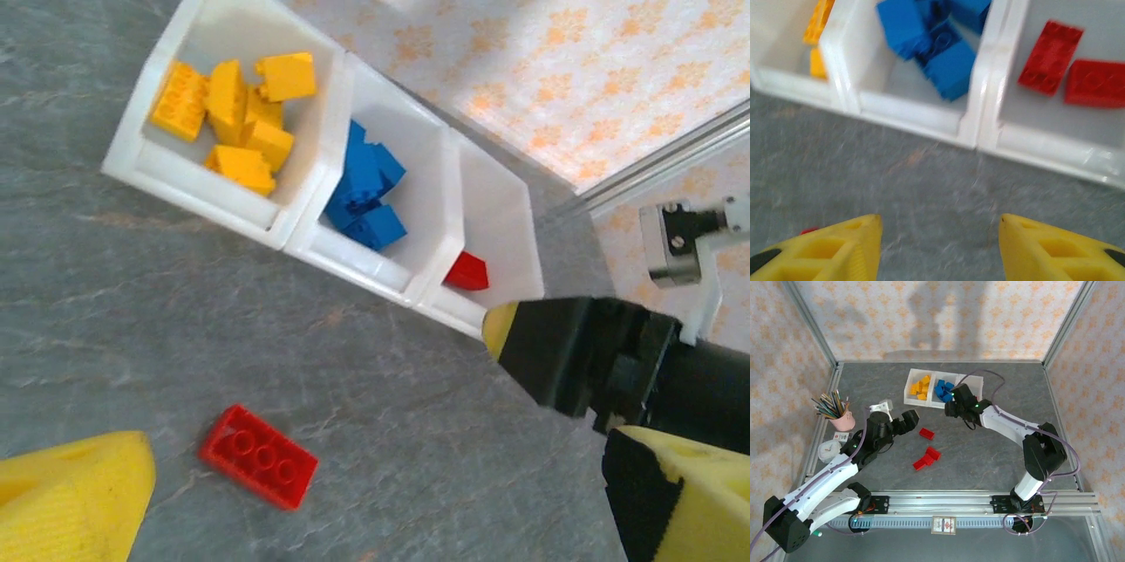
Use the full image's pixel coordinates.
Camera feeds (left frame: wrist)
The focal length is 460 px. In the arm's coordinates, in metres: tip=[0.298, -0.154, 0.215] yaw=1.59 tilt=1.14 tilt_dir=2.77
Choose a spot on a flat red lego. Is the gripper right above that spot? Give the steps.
Flat red lego: pixel (258, 455)
Going straight down, the gripper lands at: (119, 514)
Error right in the image: about 0.063 m
Error up in the image: about 0.033 m
Image right, in the arm's axes = (cos(yaw), sin(yaw)) = (cos(1.59), sin(1.59)) = (-0.019, 1.000)
Image up, in the arm's axes = (-sin(yaw), cos(yaw)) = (-1.000, -0.019)
Move = error right * image right + error up * image up = 0.063 * (-0.019, 1.000) + 0.033 * (-1.000, -0.019) = (-0.034, 0.062) m
Goal = tip + move = (0.298, -0.154) + (-0.034, 0.062) = (0.264, -0.092) m
Distance to move = sqrt((-0.034)^2 + 0.062^2) = 0.071 m
Lined up (within 0.02 m)? 0.071 >= 0.02, so no
